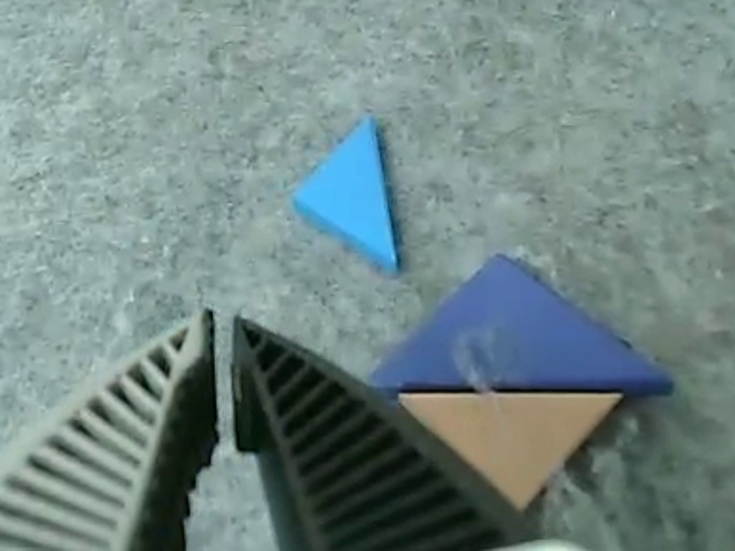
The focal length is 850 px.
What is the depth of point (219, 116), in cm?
24.2
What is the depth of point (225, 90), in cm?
24.8
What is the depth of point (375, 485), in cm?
9.1
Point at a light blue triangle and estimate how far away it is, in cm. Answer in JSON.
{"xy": [342, 194], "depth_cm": 22.4}
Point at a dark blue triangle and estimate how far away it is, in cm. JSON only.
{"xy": [508, 333], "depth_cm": 18.9}
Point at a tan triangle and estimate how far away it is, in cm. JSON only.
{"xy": [517, 437], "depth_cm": 17.6}
